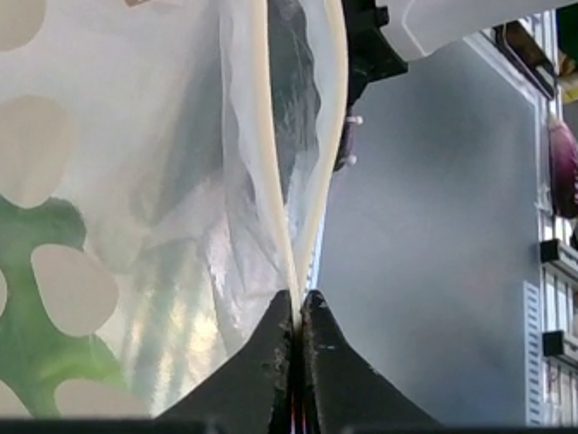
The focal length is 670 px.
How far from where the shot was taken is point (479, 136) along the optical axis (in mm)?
828

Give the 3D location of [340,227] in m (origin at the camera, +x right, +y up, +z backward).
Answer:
(0.047, -0.009, -0.605)

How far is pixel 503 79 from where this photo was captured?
91.5 cm

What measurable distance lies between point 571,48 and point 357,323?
3.762ft

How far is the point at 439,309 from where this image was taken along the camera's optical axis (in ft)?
2.225

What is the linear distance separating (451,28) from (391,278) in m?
0.265

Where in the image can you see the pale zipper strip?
[259, 83]

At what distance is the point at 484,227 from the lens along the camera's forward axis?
78.2 cm

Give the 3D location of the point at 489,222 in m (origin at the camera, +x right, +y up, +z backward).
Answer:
(0.239, -0.006, -0.792)

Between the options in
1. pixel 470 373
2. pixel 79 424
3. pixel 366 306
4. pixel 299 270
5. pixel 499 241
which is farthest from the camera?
pixel 499 241

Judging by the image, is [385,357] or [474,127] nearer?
[385,357]

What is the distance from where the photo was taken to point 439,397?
2.107 feet

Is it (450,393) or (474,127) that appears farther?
(474,127)

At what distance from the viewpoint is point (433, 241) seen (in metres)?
0.701

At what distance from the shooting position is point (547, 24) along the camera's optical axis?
42.65 inches

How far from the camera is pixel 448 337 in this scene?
26.69 inches

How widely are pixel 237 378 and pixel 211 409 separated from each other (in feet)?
0.039
